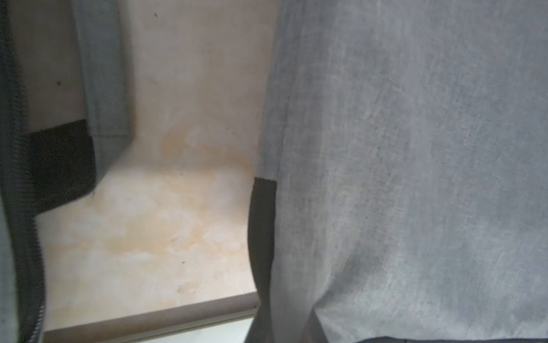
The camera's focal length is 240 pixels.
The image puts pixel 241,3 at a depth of 13.9 cm.
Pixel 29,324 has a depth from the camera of 9.4 cm.
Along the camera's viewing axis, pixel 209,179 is 14.7 cm out.
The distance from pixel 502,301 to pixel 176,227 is 19.3 cm.
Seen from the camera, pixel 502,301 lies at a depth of 13.4 cm.
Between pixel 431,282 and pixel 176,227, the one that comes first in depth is pixel 431,282.
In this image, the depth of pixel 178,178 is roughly 14.2 cm.
